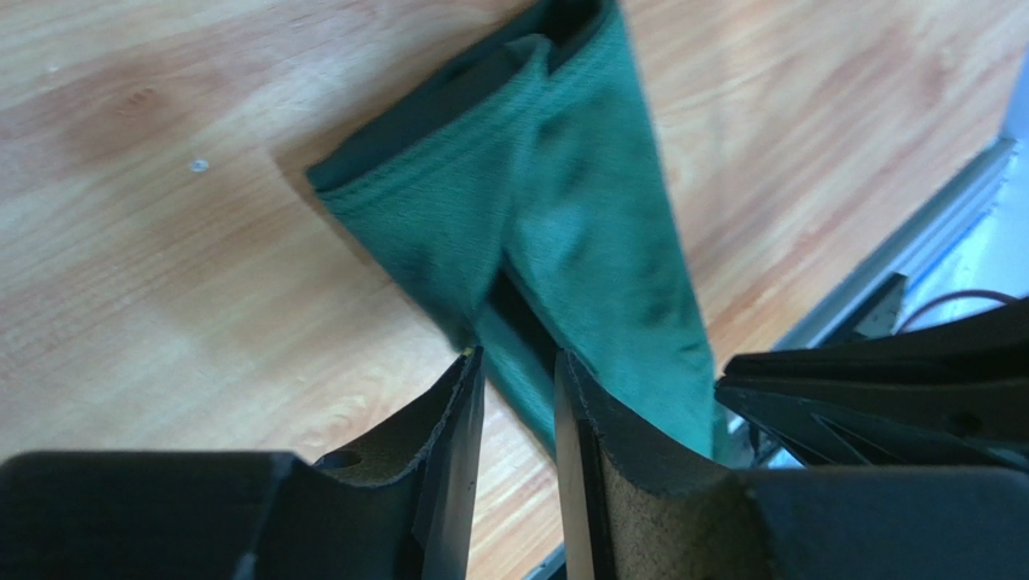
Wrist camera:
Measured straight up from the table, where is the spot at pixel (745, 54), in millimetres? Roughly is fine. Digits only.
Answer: 0
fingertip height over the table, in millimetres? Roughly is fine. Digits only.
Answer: 33
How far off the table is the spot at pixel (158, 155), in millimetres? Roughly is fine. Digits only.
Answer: 0
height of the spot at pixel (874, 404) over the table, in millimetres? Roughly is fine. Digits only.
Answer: 95
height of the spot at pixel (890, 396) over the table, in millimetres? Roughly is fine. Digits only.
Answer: 97
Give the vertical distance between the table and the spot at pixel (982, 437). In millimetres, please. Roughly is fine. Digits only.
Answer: 121
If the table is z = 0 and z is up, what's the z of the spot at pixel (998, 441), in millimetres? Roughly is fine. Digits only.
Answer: 125
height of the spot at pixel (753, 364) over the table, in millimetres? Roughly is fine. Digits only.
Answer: 50
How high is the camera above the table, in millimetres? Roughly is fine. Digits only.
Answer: 132
